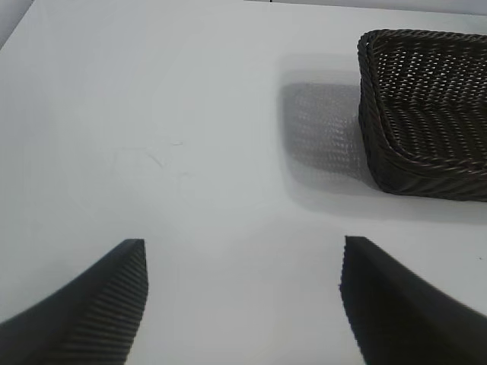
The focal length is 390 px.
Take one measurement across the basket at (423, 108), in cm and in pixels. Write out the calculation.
True span ≈ 19.3 cm
Edges: (422, 30), (422, 195)
Span in the image = 195 − 30 = 165 px
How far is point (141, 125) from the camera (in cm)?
47.1
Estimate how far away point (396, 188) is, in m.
0.42
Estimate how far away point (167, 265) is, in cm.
36.7
